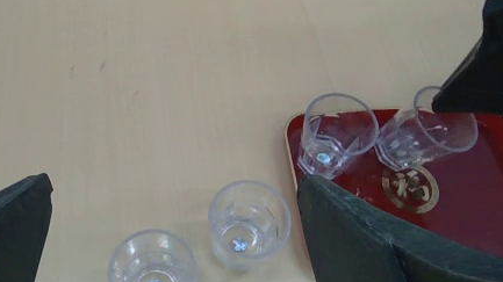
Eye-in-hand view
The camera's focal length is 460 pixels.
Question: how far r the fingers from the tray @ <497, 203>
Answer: The straight-line distance between the gripper tips and the tray @ <497, 203> is 16.4 inches.

